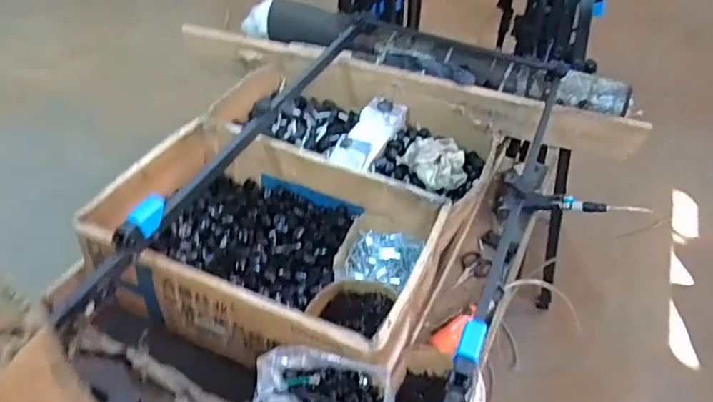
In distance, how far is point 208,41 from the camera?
1.391 metres

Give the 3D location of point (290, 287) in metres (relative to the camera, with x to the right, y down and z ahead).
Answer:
(-0.114, 0.148, 0.985)

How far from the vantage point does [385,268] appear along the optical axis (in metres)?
1.031

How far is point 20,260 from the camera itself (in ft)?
6.337

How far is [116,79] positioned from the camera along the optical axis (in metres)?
2.403

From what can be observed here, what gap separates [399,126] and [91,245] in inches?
27.22

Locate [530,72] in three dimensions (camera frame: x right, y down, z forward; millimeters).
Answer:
(399, -294, 1309)

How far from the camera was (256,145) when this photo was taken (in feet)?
3.612

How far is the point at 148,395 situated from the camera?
655mm

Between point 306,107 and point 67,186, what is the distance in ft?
3.810

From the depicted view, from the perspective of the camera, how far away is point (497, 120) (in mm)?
1280

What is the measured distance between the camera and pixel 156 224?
0.811 metres

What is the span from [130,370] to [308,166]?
523 millimetres

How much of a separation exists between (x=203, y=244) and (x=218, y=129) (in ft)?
0.768

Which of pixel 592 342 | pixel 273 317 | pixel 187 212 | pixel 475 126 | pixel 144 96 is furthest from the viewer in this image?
pixel 144 96

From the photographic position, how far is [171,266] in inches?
32.90

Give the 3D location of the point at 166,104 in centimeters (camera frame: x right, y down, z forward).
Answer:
(-77.5, -39.6, 233.5)

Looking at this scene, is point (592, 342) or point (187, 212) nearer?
point (187, 212)

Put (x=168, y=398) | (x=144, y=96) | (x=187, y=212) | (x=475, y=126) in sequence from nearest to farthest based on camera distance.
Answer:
(x=168, y=398) < (x=187, y=212) < (x=475, y=126) < (x=144, y=96)

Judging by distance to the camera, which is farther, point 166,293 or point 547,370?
point 547,370

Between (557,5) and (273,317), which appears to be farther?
(557,5)

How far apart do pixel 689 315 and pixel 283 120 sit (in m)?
1.683

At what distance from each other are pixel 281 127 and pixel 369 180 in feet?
1.219
